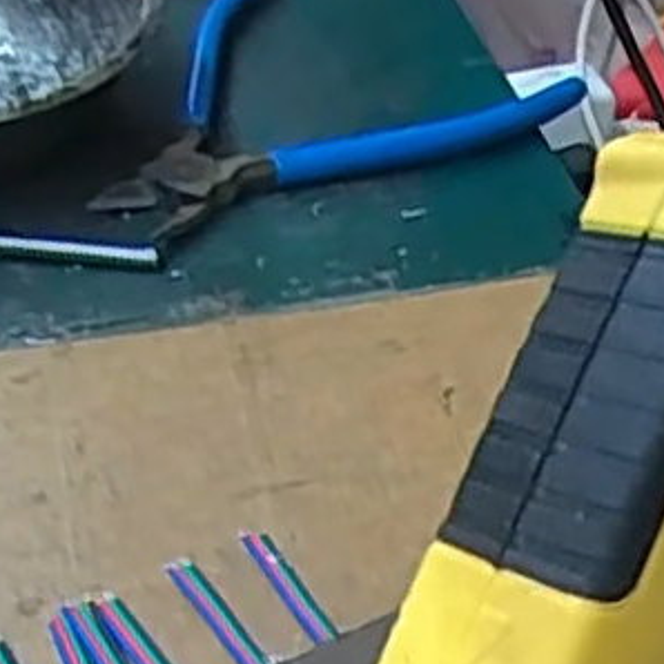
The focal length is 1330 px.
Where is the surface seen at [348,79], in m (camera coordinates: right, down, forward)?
(0.005, -0.081, 0.442)

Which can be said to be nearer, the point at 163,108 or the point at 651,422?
the point at 651,422

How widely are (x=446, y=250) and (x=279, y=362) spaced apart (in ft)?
0.215

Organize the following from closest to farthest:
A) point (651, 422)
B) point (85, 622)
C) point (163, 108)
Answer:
point (651, 422), point (85, 622), point (163, 108)

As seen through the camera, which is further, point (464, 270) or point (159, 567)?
point (464, 270)

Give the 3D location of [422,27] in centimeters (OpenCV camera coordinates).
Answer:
(3.1, -10.4, 47.5)

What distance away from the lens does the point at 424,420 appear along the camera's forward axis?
322 millimetres

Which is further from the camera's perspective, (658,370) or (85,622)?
(85,622)

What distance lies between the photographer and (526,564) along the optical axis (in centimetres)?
15.5

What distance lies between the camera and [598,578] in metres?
0.150

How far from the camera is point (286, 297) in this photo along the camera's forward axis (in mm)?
360

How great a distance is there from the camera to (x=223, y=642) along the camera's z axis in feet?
0.876

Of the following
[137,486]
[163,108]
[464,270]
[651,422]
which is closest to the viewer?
[651,422]

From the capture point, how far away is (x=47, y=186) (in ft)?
1.247

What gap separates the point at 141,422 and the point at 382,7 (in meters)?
0.225

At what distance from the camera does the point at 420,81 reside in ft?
1.456

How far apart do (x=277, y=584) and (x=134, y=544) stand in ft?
0.110

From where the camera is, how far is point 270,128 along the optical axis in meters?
0.419

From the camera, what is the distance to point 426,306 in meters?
0.354

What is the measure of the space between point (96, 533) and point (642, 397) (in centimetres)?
16.6

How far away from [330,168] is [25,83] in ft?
0.325

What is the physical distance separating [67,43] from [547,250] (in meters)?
0.174

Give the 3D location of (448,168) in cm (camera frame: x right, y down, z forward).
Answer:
(3.4, -4.8, 40.3)
